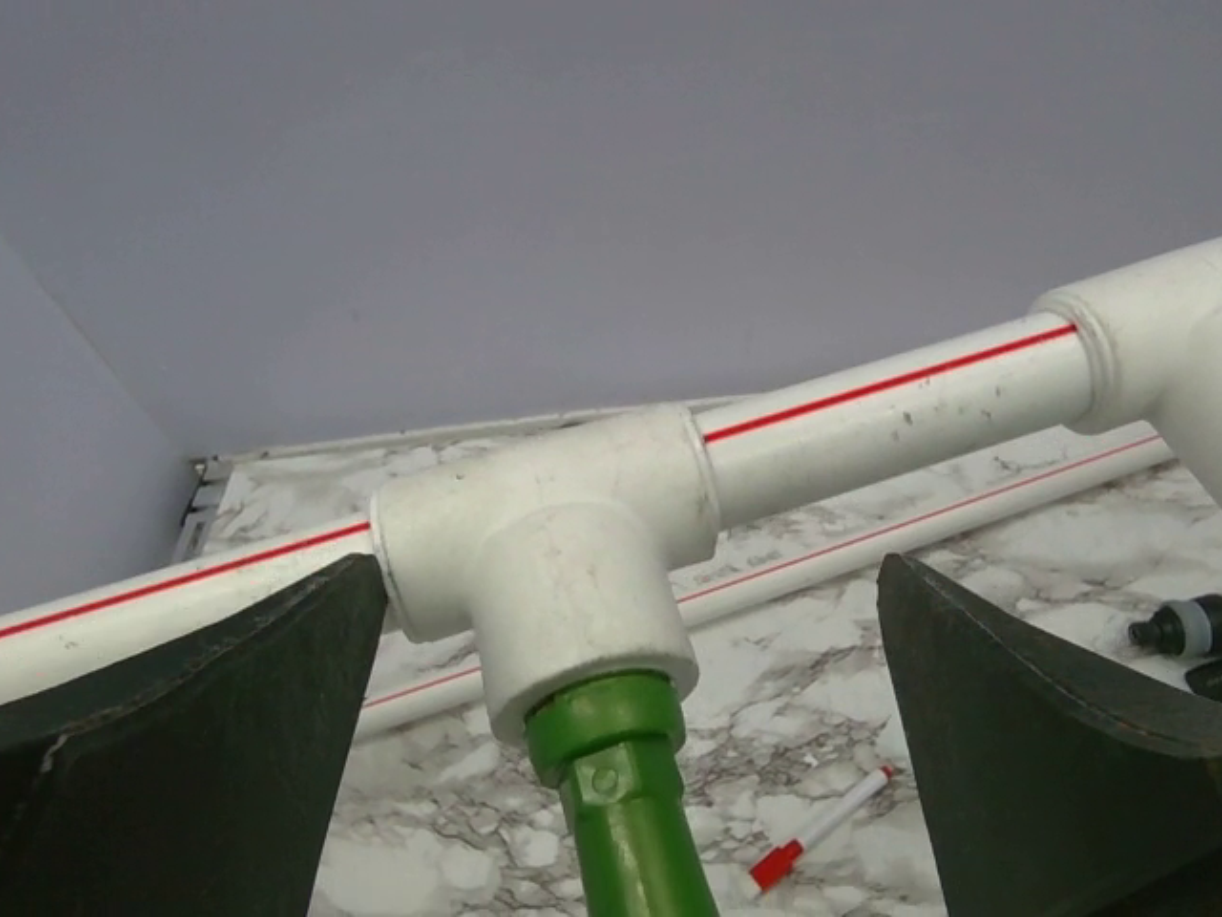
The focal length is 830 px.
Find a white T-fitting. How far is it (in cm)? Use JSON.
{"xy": [535, 535], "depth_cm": 15.4}
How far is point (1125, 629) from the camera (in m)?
0.543
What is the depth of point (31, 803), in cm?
6.4
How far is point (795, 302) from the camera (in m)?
0.647
